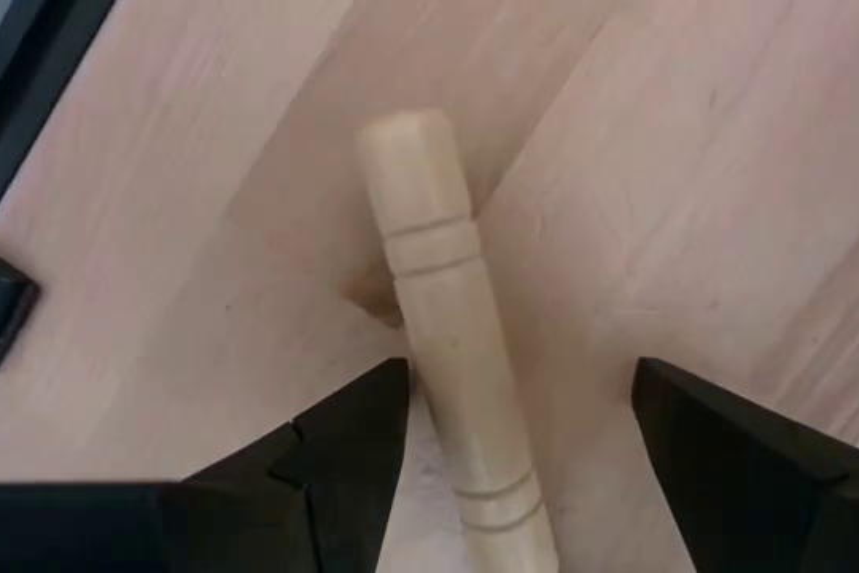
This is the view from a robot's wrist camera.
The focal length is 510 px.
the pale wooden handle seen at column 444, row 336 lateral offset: Left 0.015 m.
